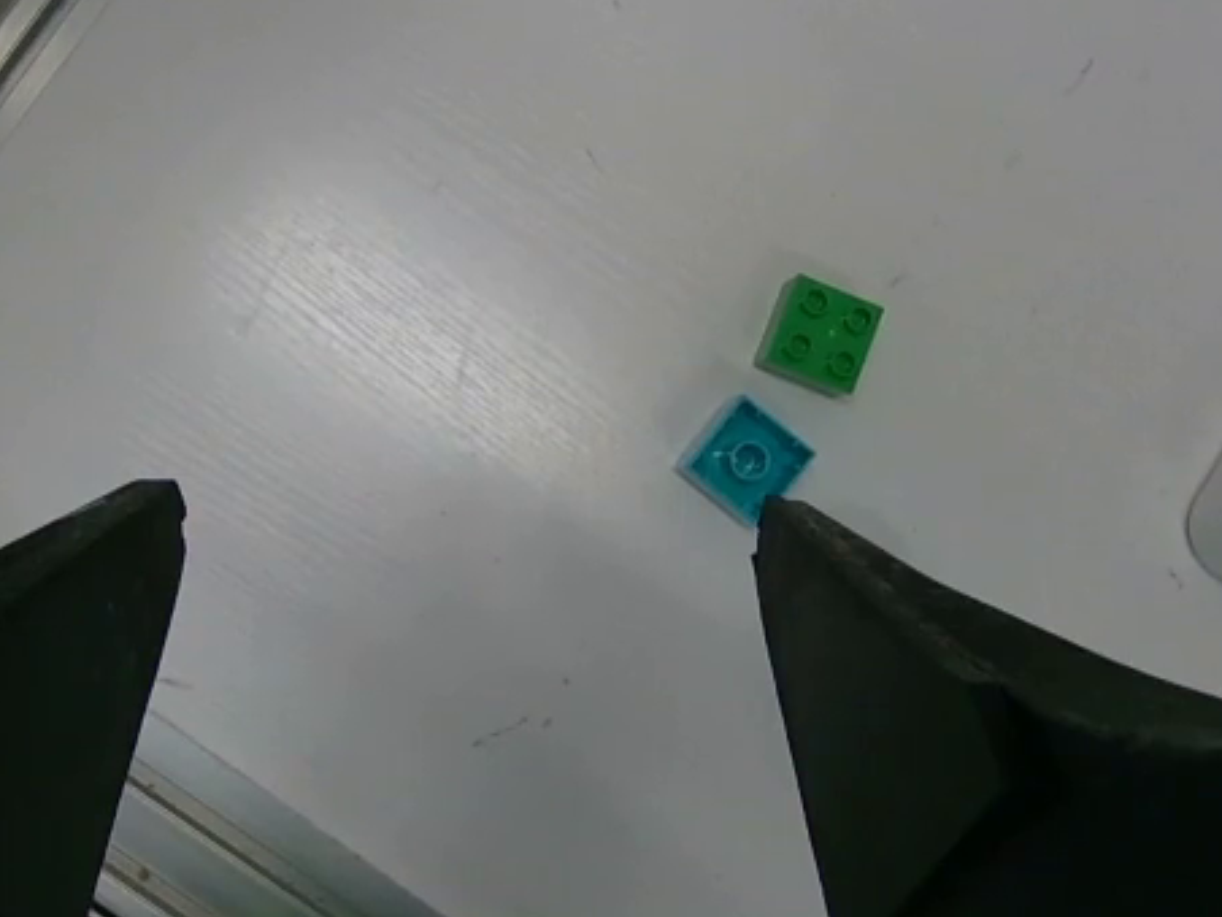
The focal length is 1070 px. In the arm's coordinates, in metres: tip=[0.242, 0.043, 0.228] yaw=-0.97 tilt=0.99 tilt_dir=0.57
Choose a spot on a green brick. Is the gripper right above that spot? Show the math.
Green brick: at (820, 331)
Going straight down, the gripper lands at: (459, 510)
Error right in the picture ≈ 0.119 m
Error up in the picture ≈ 0.061 m
Picture right, in the arm's axes = (cos(yaw), sin(yaw)) = (cos(-0.97), sin(-0.97)) = (0.565, -0.825)
Picture up, in the arm's axes = (-sin(yaw), cos(yaw)) = (0.825, 0.565)
Move = error right * picture right + error up * picture up = 0.119 * (0.565, -0.825) + 0.061 * (0.825, 0.565) = (0.118, -0.064) m
New position = tip + move = (0.242, 0.043) + (0.118, -0.064) = (0.360, -0.021) m
Length of the move = sqrt(0.118^2 + (-0.064)^2) = 0.134 m
Lined up (within 0.02 m)? 0.134 >= 0.02, so no
